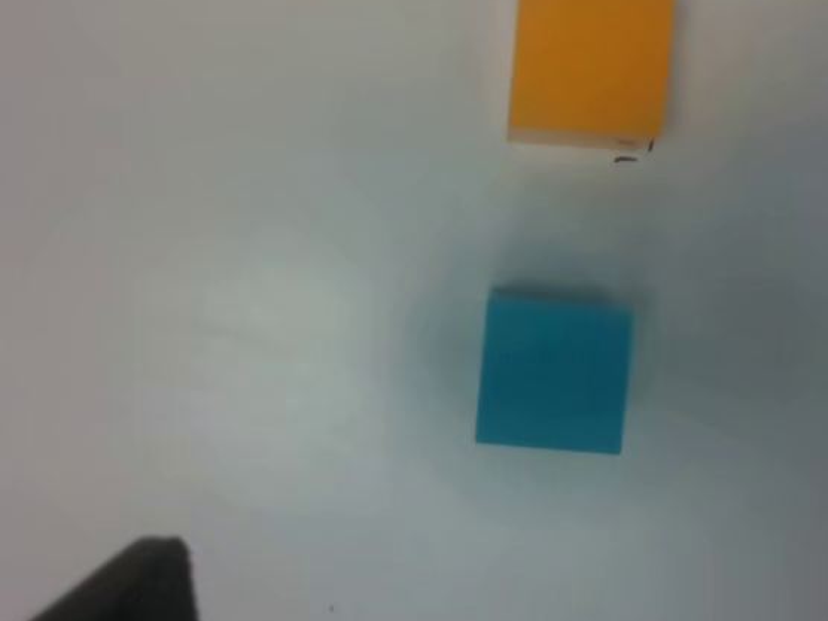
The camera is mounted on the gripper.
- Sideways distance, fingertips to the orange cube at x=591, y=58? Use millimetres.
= 26 right
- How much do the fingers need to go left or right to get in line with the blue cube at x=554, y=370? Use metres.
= 0.018 right
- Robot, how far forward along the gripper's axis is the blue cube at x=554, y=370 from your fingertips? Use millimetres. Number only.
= 120
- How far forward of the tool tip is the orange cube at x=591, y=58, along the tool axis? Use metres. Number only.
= 0.140
